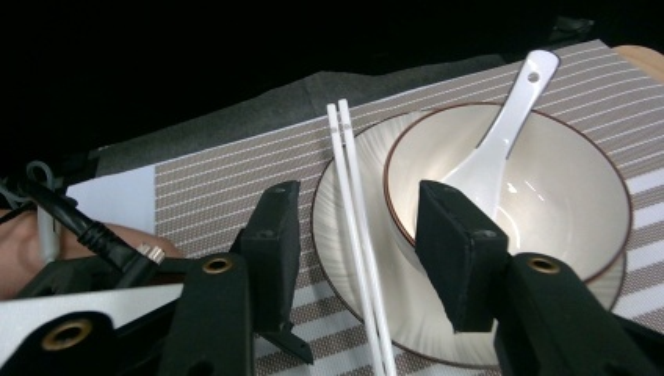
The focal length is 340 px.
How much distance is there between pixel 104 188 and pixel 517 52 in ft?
5.01

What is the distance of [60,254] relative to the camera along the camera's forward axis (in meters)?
0.15

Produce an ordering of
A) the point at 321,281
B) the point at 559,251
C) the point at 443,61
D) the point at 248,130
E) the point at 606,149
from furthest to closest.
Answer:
the point at 443,61, the point at 248,130, the point at 606,149, the point at 321,281, the point at 559,251

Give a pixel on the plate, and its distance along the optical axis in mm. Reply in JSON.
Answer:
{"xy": [345, 259], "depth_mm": 219}

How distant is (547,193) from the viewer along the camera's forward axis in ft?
0.64

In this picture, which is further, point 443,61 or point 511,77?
point 443,61

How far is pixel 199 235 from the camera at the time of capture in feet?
0.85

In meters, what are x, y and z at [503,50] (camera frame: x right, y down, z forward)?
(0.684, -0.543, 1.341)

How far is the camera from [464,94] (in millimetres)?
314

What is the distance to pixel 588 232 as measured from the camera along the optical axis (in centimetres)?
16.9

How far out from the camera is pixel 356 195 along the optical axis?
22.2 cm

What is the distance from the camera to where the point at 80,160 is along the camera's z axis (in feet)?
4.24

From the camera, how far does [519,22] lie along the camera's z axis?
1.26 metres

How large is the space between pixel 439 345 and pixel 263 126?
1136 mm

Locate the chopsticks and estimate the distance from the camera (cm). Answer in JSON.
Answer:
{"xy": [356, 227], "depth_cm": 21.1}

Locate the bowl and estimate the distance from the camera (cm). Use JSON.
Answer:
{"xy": [548, 196], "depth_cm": 19.4}

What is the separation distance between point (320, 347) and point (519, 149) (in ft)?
0.54

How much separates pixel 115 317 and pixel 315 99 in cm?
123.5

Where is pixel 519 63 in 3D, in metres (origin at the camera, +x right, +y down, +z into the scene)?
(0.183, -0.121, 0.329)

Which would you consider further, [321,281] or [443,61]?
[443,61]
